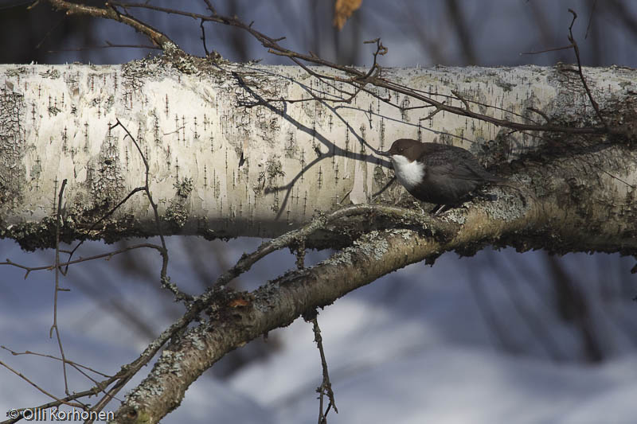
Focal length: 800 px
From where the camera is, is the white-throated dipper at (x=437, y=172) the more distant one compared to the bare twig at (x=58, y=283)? yes
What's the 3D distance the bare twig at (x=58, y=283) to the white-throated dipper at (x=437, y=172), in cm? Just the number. 52.4
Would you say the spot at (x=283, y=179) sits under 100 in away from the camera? yes
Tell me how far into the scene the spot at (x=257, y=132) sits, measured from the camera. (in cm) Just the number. 111.8
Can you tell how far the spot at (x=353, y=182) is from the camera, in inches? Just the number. 45.1
